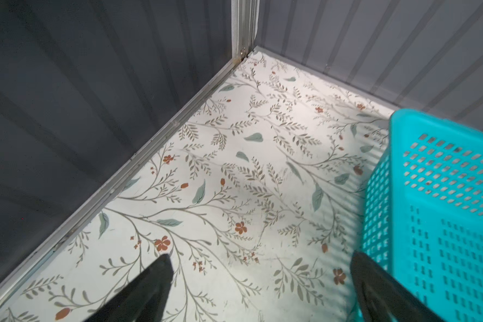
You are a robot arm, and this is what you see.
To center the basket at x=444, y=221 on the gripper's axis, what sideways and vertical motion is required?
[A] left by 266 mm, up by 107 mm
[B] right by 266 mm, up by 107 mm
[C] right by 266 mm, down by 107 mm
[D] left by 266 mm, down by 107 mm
[C]
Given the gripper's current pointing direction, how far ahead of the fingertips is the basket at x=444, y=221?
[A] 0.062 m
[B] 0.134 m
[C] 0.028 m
[B]
